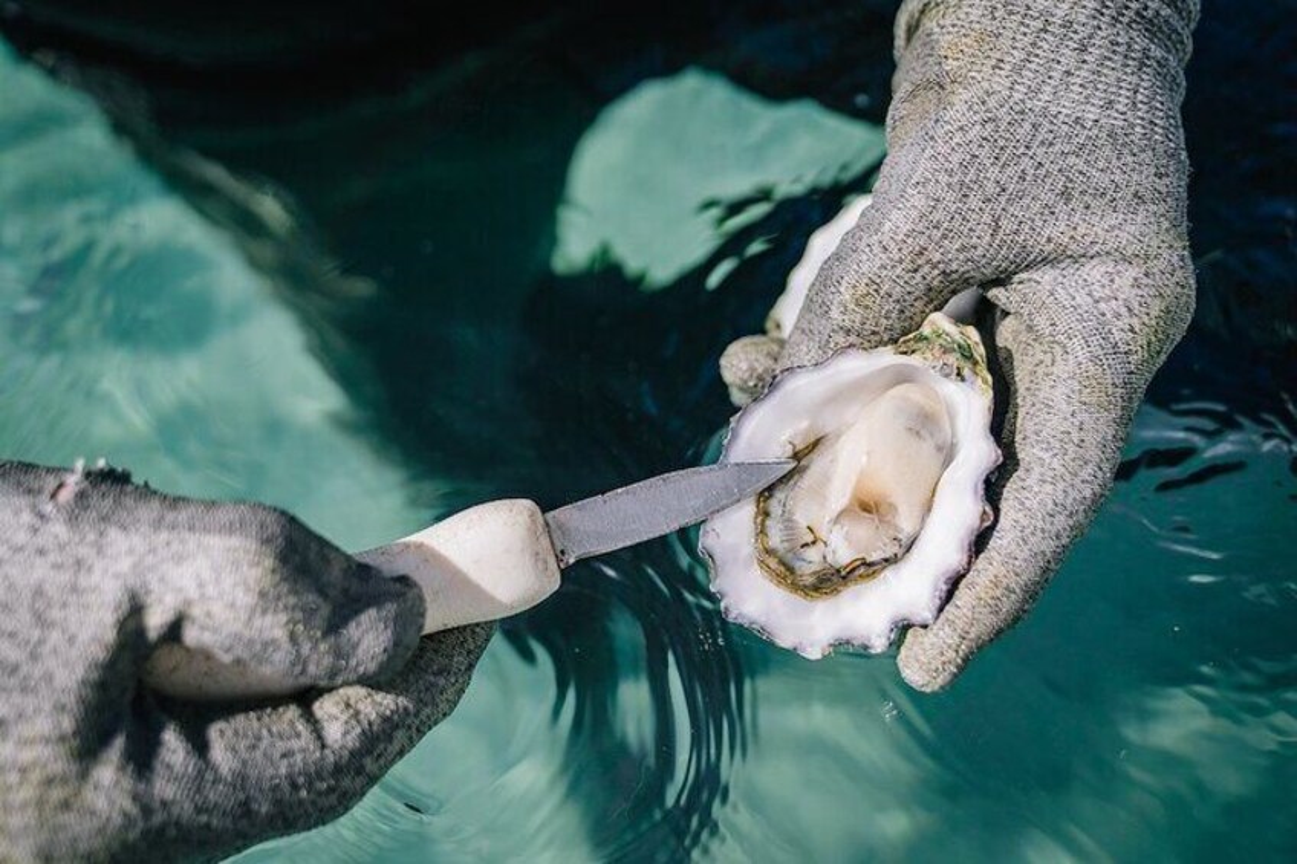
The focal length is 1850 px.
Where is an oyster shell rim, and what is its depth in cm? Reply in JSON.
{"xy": [958, 535], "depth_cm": 46.1}
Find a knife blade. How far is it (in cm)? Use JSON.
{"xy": [655, 508], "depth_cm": 43.2}
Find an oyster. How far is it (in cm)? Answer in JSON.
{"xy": [858, 491], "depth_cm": 48.8}
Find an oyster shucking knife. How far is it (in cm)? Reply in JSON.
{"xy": [493, 565], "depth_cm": 41.1}
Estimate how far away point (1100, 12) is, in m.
0.494
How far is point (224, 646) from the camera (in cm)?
38.0
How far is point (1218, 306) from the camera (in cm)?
59.2
